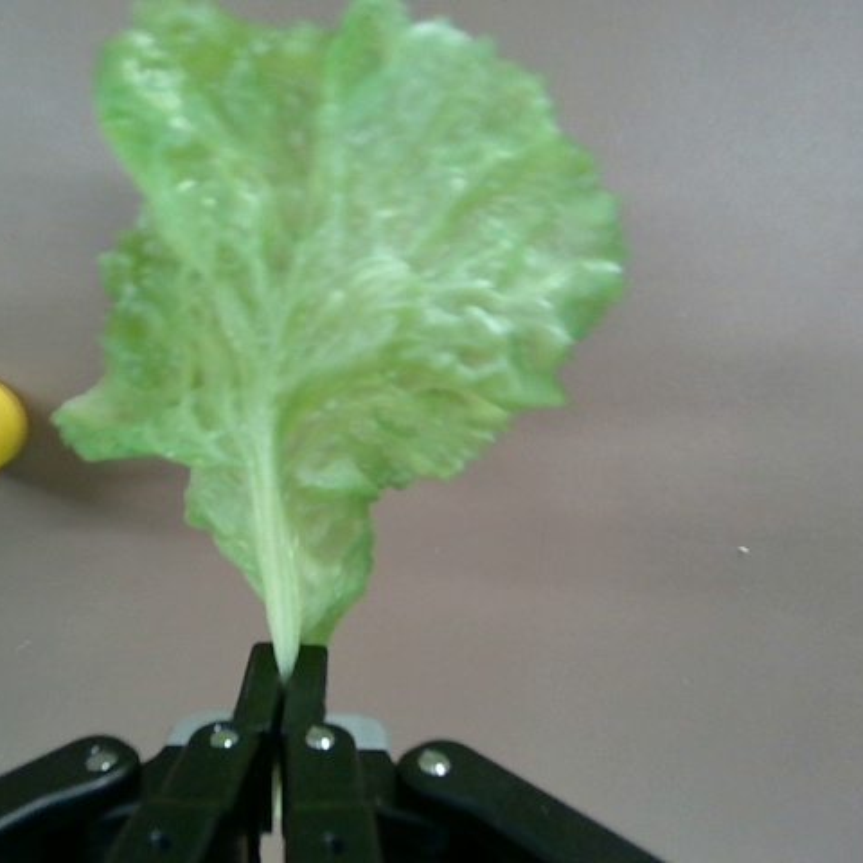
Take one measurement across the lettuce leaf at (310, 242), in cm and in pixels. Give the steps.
True size ≈ 12.0 cm
Opposite edges: (99, 458), (495, 56)
Size in pixels = sqrt((495 - 99)^2 + (458 - 56)^2) = 564 px
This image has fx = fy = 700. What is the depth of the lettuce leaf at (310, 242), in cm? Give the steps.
Distance = focal length * true size / size in pixels = 700 * 12.0 / 564 = 14.9 cm
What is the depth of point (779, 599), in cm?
34.7
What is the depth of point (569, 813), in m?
0.098
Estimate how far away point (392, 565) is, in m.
0.354
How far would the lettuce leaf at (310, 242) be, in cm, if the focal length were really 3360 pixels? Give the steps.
Distance = focal length * true size / size in pixels = 3360 * 12.0 / 564 = 71.5 cm
